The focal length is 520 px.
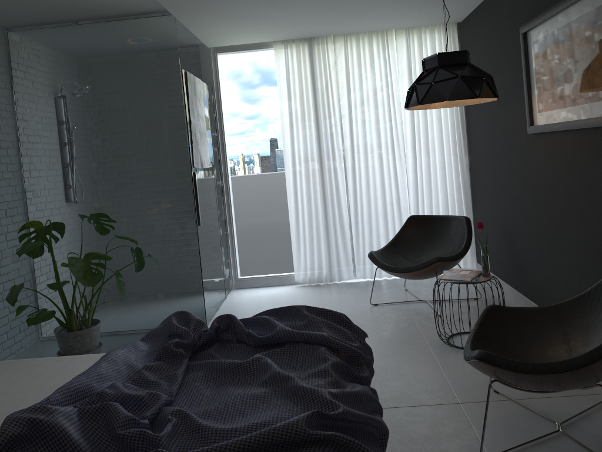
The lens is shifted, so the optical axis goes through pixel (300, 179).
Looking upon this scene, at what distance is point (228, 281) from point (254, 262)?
36cm

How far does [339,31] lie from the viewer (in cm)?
499

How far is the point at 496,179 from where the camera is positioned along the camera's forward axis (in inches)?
174

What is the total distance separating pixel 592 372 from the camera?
1.94 meters

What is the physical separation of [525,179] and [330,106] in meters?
2.12

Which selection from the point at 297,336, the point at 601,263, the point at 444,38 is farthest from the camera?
the point at 444,38

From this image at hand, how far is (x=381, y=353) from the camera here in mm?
3376

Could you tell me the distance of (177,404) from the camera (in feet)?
5.94

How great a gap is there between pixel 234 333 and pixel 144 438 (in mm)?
799

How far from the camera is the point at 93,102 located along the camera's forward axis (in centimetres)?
419

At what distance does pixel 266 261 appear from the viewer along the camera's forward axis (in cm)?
546

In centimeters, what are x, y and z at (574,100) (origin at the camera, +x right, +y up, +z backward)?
(154, 44, -293)

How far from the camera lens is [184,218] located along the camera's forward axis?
420 centimetres

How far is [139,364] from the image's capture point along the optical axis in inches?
81.4

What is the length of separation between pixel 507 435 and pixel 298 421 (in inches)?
54.0

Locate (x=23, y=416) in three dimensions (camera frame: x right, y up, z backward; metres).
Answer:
(-0.75, -0.64, -1.41)

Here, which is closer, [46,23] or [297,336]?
[297,336]

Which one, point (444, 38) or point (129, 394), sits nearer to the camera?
point (129, 394)

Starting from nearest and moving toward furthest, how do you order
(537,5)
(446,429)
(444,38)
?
(446,429) → (537,5) → (444,38)

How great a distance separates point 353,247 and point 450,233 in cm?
110

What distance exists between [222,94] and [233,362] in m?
3.83

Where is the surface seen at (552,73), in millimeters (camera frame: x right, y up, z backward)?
(1534, 643, -3161)

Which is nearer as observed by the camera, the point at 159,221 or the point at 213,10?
the point at 213,10
